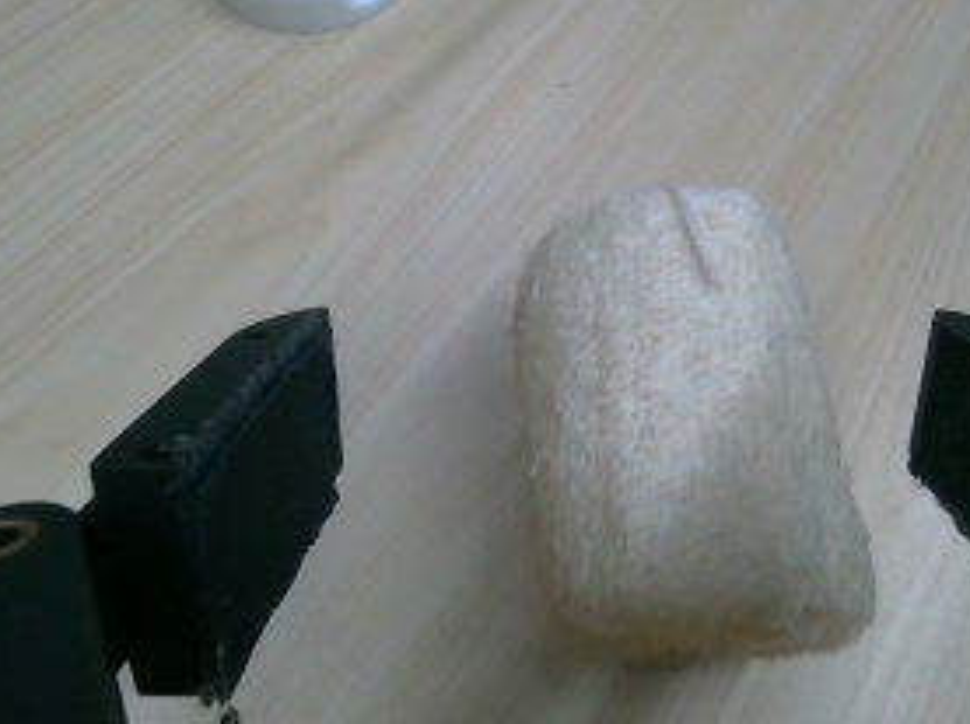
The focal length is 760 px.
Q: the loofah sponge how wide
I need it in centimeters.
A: Close to 5.4 cm.
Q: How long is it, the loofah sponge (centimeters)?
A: I'd guess 8.4 cm.
